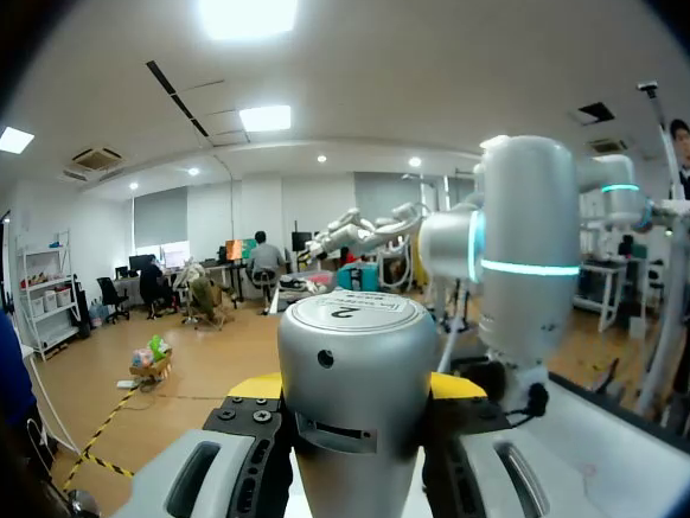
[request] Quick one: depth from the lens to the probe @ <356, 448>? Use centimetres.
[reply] around 6 cm
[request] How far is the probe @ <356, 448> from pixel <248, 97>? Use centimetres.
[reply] around 286 cm
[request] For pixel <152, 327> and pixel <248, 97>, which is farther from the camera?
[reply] pixel <152, 327>
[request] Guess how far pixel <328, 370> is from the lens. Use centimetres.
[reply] around 6 cm
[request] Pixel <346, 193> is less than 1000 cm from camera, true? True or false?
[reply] true
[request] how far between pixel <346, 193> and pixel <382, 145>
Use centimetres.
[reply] around 143 cm
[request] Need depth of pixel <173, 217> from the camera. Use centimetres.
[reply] around 430 cm
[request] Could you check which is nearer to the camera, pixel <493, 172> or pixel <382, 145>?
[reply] pixel <493, 172>
